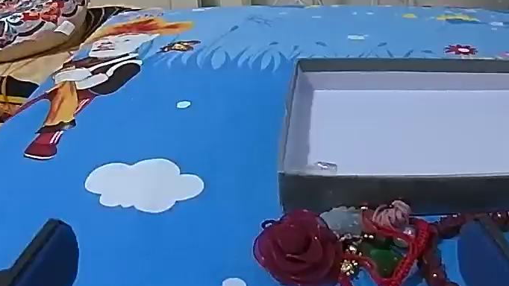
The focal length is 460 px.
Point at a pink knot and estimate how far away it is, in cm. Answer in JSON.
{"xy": [391, 214], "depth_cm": 23.7}
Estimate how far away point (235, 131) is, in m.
0.372
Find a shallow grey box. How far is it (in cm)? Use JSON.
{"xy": [472, 182], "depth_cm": 25.1}
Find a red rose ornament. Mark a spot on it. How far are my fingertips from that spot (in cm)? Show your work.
Where the fingertips would meet: at (267, 215), depth ≈ 13.1 cm
Red rose ornament: at (296, 249), depth ≈ 22.6 cm
Ahead = object depth − fingertip depth = 22.6 − 13.1 = 9.5 cm
Right of the fingertips ≈ 1.4 cm
Down from the fingertips ≈ 4.4 cm
Distance = √(ahead² + right² + down²) = √(9.5² + 1.4² + 4.4²) = 10.6 cm
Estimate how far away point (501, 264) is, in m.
0.088
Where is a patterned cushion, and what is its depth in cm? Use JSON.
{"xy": [9, 21], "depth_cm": 79.0}
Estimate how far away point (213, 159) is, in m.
0.339
